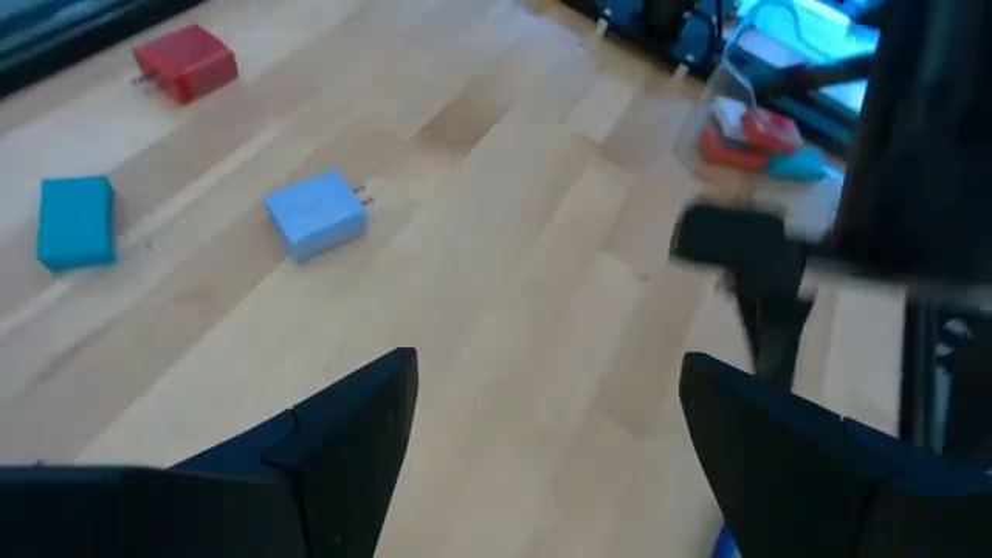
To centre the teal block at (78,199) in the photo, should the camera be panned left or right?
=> left
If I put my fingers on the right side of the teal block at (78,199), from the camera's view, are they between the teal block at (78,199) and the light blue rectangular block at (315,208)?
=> yes
